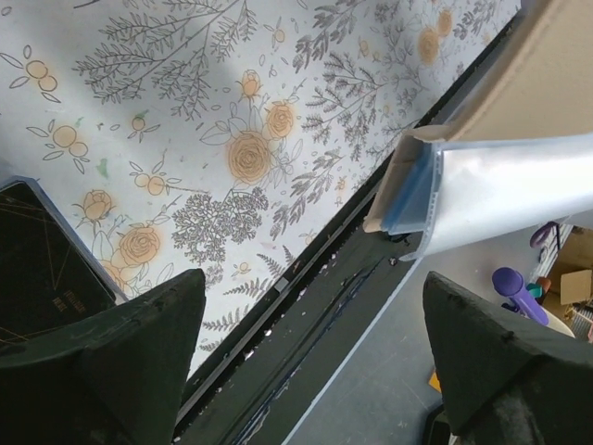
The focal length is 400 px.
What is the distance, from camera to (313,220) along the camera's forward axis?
15.01 inches

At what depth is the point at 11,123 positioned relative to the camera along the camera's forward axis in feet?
0.724

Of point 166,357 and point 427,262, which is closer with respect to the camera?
point 166,357

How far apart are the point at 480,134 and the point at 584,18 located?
32mm

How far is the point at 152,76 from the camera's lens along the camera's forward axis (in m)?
0.261

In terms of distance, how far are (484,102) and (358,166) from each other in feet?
1.066

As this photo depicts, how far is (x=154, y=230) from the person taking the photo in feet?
0.932

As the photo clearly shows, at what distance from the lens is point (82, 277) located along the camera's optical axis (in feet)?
0.692

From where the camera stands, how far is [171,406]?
11.9cm

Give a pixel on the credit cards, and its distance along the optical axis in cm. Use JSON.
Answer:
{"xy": [0, 269], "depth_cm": 19.0}

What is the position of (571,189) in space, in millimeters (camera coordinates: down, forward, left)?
(-10, 112, -81)

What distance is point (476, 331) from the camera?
9.5cm

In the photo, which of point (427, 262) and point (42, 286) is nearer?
point (42, 286)

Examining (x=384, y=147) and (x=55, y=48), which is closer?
(x=55, y=48)

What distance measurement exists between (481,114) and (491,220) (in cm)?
3.7

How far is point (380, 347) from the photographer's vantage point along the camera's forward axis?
1.635ft

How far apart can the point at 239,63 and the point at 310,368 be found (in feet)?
0.996

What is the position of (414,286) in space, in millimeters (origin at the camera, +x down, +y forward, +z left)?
(86, 522, -158)
